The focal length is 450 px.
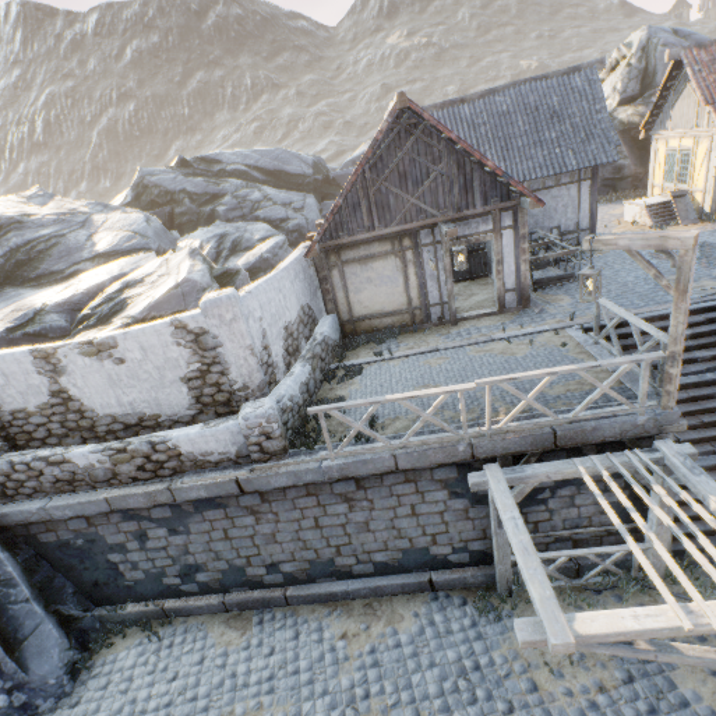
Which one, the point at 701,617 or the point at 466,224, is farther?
the point at 466,224

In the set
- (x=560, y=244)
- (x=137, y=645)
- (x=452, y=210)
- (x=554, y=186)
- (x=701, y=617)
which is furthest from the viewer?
(x=554, y=186)

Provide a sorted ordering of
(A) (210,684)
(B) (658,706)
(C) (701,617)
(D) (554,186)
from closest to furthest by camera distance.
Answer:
(C) (701,617) < (B) (658,706) < (A) (210,684) < (D) (554,186)

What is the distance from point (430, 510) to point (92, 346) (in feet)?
24.9

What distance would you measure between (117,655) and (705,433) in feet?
44.5

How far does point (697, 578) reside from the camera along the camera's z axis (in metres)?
8.39

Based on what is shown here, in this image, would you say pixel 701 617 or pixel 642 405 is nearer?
pixel 701 617

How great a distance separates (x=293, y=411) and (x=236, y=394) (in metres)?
1.28

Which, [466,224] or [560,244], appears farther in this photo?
[560,244]

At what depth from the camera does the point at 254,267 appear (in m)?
20.1

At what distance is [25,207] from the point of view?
2164cm

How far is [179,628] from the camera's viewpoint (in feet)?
30.8

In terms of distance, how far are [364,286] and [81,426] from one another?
8.18m

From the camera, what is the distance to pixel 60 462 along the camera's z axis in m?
8.95

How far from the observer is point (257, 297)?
969 cm

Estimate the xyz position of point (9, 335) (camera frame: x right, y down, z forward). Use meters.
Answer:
(-10.43, -0.65, 12.93)

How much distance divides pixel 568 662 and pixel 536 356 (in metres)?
6.15

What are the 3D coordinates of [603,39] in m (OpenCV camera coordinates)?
(42.32, -54.80, 83.15)

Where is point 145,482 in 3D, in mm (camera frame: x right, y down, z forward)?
(-4472, 2626, 9050)

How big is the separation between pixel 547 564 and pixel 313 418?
5.63 m

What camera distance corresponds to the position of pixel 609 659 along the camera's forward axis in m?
7.42

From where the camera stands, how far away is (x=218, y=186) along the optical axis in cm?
2800

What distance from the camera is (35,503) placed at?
30.0 feet
